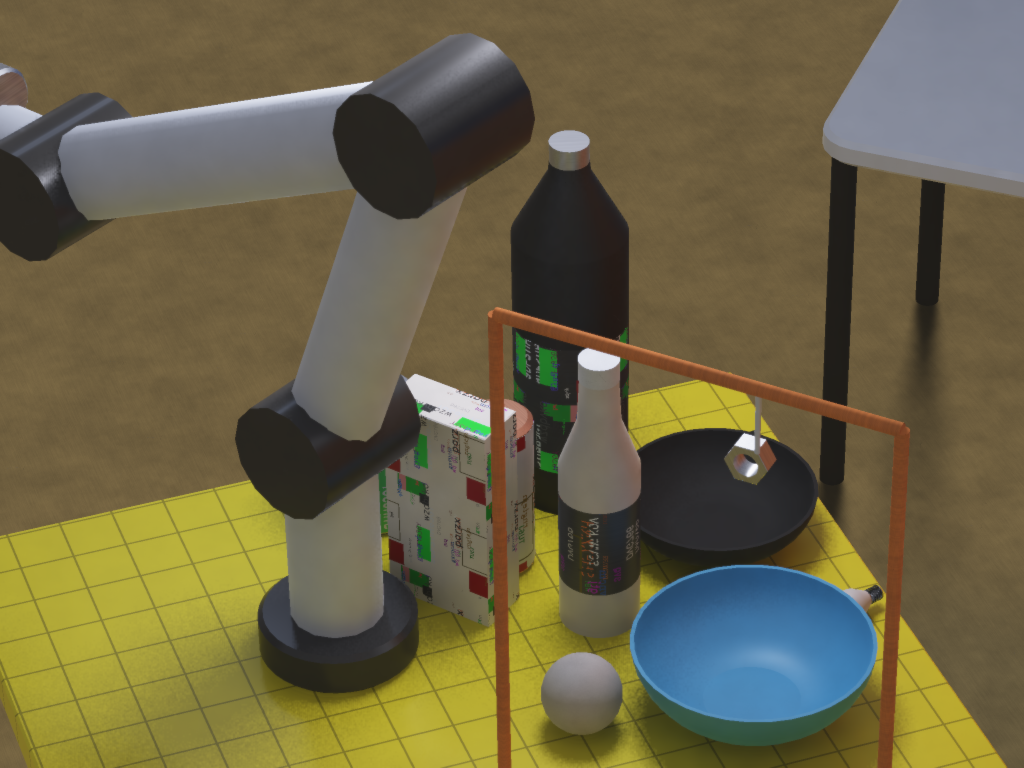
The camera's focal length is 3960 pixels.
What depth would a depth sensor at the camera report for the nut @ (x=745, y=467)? 2.44 metres
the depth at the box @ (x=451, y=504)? 2.88 metres
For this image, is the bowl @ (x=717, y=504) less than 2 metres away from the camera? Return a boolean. false
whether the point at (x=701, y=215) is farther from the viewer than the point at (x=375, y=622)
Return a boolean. true
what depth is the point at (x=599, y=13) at 5.34 metres
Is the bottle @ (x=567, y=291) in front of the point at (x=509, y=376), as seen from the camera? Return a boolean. true
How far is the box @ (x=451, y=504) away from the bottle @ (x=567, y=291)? 0.18 metres
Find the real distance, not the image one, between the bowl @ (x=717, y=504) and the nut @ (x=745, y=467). 0.60 metres
